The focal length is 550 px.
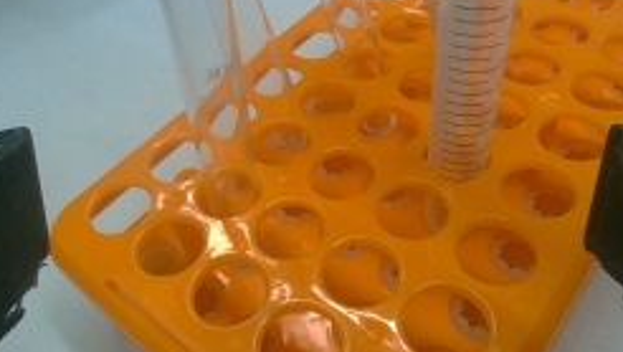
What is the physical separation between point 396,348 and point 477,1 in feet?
0.247

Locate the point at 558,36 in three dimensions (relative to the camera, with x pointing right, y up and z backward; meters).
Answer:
(0.083, 0.047, -0.189)

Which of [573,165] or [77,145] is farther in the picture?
[77,145]

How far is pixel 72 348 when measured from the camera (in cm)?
18.2

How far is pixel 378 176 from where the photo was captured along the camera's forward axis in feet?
0.499

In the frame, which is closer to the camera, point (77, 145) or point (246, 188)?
point (246, 188)

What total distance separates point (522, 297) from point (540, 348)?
0.035 feet

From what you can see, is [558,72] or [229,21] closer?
[229,21]

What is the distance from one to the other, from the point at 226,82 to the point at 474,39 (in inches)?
2.22

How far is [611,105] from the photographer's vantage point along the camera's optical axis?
16.3cm

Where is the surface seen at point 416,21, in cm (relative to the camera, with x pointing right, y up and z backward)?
(3.8, 5.6, -20.0)

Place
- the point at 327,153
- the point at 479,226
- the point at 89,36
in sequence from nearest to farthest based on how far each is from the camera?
the point at 479,226 → the point at 327,153 → the point at 89,36

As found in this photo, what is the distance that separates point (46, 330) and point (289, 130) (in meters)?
0.110

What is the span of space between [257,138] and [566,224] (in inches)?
3.41

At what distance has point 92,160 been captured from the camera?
9.50 inches

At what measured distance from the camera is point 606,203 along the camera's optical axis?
8.6 cm

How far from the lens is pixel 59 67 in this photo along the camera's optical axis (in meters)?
0.296

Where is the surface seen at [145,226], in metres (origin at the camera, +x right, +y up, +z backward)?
(-0.045, -0.014, -0.148)

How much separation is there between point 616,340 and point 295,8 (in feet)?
0.721

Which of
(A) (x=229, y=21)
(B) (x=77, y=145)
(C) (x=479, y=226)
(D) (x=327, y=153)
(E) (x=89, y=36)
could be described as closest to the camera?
(A) (x=229, y=21)

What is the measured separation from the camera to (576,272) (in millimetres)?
130

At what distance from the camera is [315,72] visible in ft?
0.608

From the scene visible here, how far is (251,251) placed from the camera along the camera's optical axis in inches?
5.51
